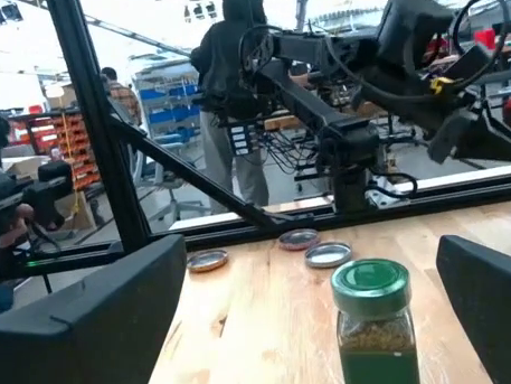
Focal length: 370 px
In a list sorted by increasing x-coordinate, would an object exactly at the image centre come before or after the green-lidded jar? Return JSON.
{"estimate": "before"}

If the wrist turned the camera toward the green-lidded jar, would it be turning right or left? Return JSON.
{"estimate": "right"}

